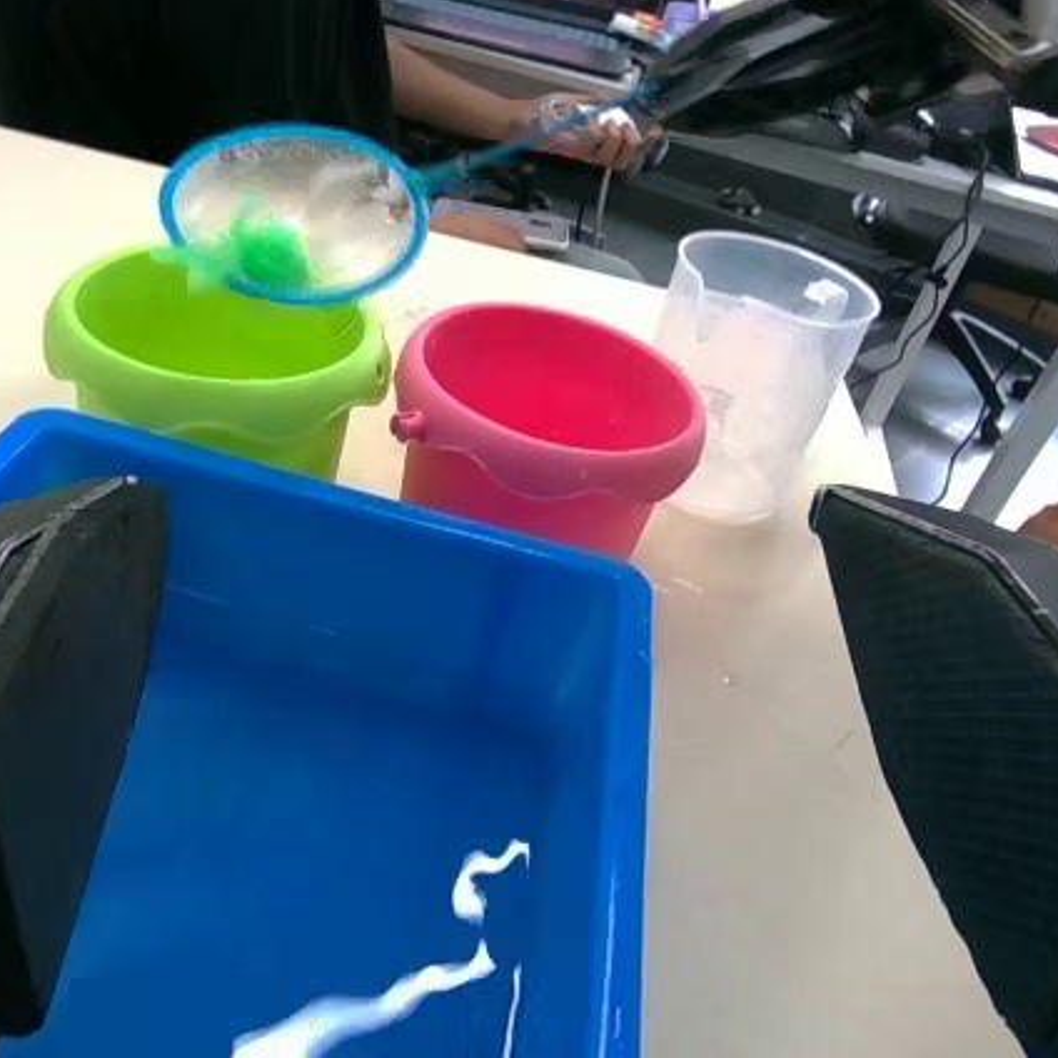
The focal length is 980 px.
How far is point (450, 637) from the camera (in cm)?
30.1
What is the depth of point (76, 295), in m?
0.335
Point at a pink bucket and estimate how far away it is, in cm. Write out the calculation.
Location: (587, 460)
Edge pixels: (398, 384), (698, 463)
Span in the image = sqrt((698 - 398)^2 + (463 - 384)^2) = 310 px
Real span ≈ 10.4 cm
Distance = focal length * real span / span in the image = 980 * 10.4 / 310 = 32.9 cm
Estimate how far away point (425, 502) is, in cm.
33.9
